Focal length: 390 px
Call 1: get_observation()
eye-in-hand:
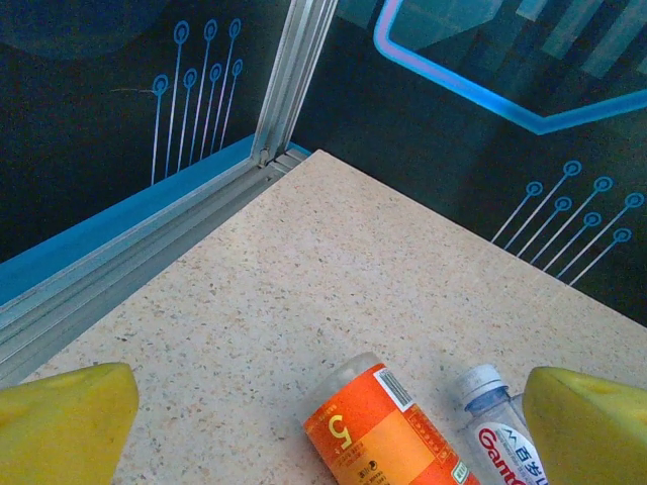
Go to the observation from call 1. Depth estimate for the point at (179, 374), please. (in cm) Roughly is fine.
23 cm
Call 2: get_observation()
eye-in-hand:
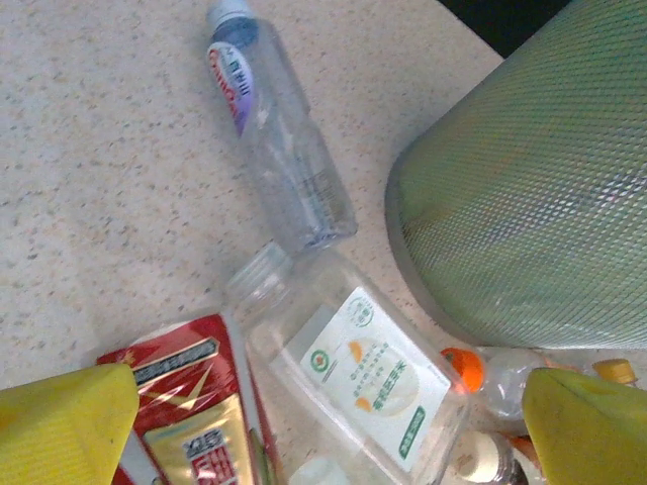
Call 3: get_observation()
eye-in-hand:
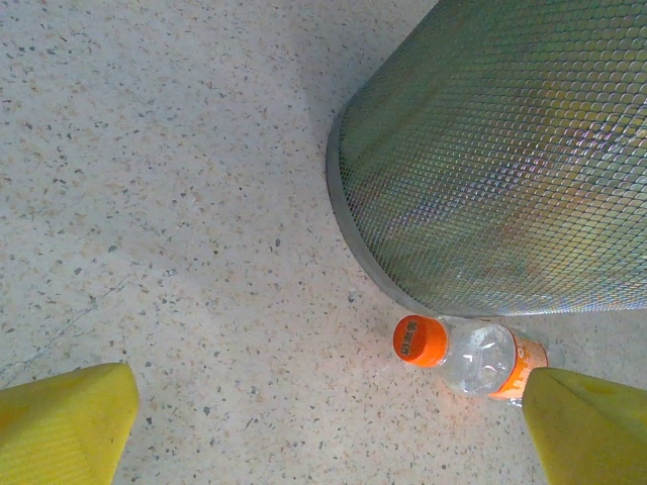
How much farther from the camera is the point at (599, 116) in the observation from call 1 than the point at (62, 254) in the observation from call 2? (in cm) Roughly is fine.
19 cm
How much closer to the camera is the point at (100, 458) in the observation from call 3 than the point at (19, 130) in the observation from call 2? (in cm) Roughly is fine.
14 cm
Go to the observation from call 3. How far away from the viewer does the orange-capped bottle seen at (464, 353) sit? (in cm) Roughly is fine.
26 cm
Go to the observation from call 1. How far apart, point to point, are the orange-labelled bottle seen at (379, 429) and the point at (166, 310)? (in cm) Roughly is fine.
16 cm
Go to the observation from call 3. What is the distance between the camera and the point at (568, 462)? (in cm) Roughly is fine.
8 cm
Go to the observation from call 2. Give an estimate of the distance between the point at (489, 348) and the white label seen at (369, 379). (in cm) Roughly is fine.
12 cm
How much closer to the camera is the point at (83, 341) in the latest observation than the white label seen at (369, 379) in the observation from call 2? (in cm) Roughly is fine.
4 cm
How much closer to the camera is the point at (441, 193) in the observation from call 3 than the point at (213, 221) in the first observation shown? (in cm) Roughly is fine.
15 cm
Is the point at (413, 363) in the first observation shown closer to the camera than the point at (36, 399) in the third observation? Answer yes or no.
no
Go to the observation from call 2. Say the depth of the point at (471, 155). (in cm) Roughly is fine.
26 cm
